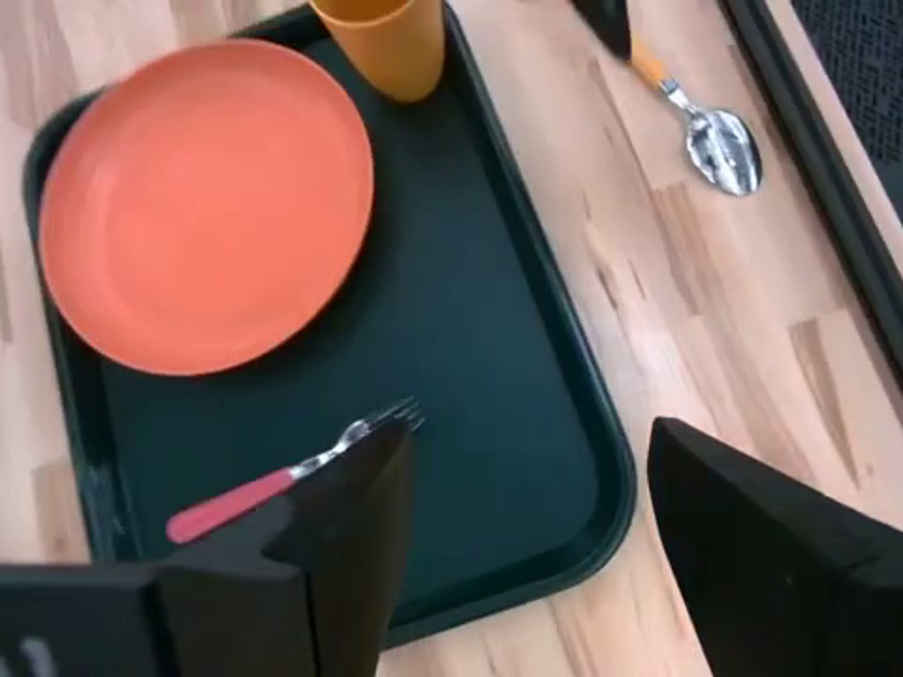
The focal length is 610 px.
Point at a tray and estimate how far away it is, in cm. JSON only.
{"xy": [448, 326], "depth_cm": 40.7}
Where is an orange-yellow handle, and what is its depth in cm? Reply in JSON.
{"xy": [648, 66], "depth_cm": 41.7}
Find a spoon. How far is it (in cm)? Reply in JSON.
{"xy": [723, 151], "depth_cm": 40.2}
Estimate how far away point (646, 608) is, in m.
0.357
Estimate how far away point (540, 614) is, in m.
0.364
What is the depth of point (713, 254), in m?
0.391
